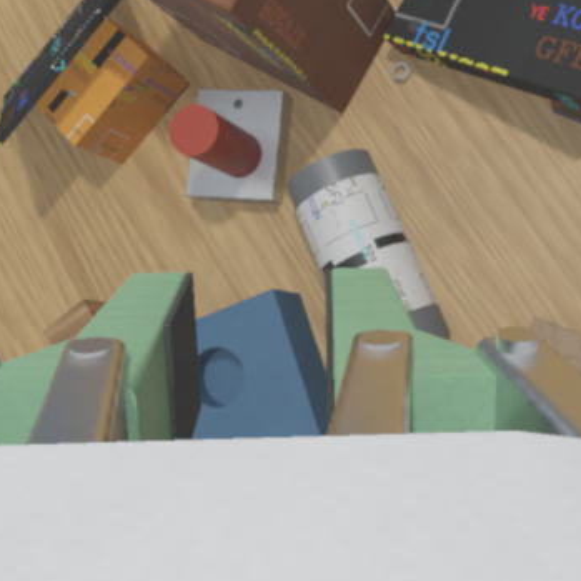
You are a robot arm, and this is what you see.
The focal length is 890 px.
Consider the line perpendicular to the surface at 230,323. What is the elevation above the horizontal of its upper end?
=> 90 degrees.
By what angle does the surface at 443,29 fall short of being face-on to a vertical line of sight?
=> 18 degrees.
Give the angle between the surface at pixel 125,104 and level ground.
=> 90 degrees.
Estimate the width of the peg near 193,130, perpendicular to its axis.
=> 2.7 cm.
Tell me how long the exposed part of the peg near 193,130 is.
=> 6.0 cm.
